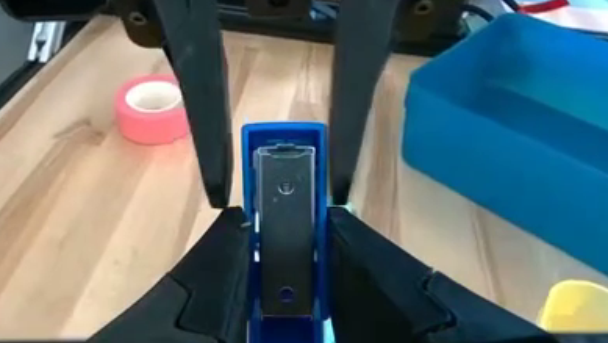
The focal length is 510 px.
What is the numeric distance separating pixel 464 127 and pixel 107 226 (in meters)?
0.239

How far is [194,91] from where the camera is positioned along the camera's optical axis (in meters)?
0.104

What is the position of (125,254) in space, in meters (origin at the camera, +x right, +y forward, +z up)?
(-0.107, 0.297, -0.050)

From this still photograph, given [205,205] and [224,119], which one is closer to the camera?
[224,119]

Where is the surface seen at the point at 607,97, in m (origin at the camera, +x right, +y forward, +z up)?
(0.252, 0.452, 0.062)

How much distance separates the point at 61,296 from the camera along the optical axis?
270 millimetres

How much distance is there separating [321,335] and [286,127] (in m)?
0.043

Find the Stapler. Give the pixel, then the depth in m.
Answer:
(285, 209), 0.102 m

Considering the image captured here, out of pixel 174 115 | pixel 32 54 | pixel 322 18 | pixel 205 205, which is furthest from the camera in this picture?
pixel 322 18

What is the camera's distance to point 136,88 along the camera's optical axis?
38.9 centimetres

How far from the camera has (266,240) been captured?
10.2cm

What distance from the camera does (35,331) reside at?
0.253m

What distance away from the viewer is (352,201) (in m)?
0.357

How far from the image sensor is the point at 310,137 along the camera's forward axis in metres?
0.107

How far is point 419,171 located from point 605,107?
0.614 feet

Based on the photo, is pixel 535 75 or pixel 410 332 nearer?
pixel 410 332

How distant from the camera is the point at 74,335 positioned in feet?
0.834

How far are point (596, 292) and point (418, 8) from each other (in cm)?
16.1
